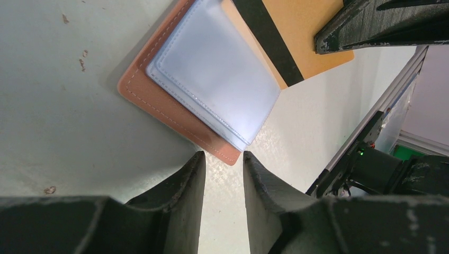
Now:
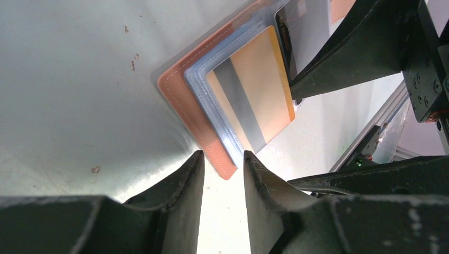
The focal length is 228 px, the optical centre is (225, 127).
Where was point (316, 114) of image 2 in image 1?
[314, 104]
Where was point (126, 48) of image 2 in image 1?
[69, 44]
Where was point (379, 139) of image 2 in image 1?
[382, 125]
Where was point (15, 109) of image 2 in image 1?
out of view
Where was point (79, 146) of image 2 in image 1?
[23, 166]
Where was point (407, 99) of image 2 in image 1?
[413, 80]
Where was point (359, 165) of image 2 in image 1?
[361, 154]
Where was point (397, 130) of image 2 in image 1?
[401, 114]
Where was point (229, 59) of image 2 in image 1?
moved
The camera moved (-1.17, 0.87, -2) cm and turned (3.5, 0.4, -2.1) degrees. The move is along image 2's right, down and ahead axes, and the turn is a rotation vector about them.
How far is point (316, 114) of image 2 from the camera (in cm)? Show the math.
In image 1: (314, 104)
Lens distortion: small
Corrected for the turn = (314, 104) rotated by (-3.5, -0.4, 2.1) degrees = (312, 121)
Disparity in y = 121 - 114 = 7 px, too small to triangulate
Estimated depth ≈ 25.8 cm
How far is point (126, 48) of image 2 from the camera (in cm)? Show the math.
In image 1: (69, 44)
Lens distortion: small
Corrected for the turn = (69, 44) rotated by (-3.5, -0.4, 2.1) degrees = (73, 54)
Disparity in x = 73 - 126 = -53 px
Pixels from centre = 73 - 225 = -152 px
Depth = (focal length · move right - pixels from centre · move ahead) / disparity = (228 · (-1.17) - (-152) · (-2)) / (-53) = (-266.76 - 304) / (-53) = -570.76 / (-53) = 10.8 cm
